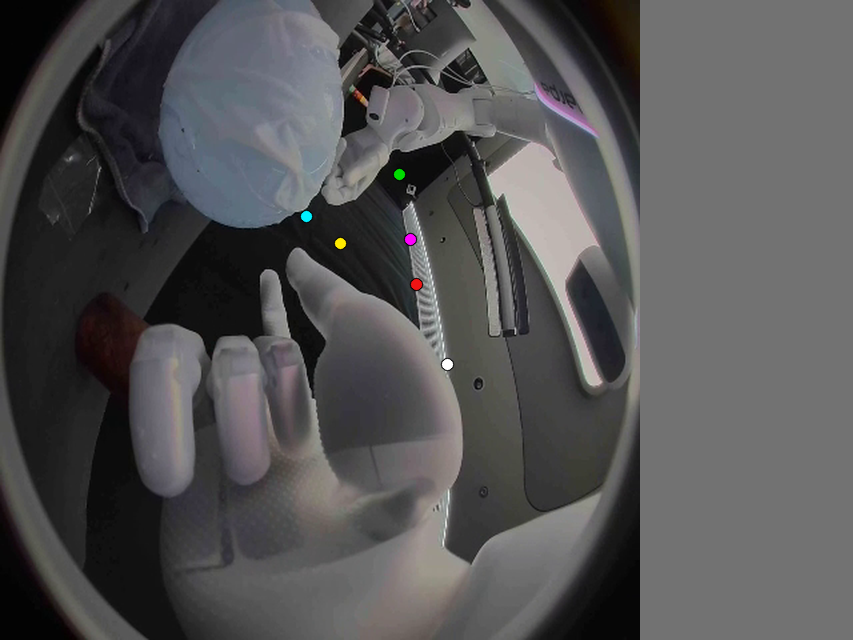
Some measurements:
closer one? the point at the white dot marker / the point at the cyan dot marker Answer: the point at the cyan dot marker
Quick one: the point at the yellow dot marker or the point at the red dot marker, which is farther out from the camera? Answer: the point at the red dot marker
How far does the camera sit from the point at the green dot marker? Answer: 6.4 feet
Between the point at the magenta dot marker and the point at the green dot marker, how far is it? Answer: 2.5 feet
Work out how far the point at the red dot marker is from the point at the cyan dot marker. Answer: 4.6 feet
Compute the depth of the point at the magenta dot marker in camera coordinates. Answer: 6.6 feet
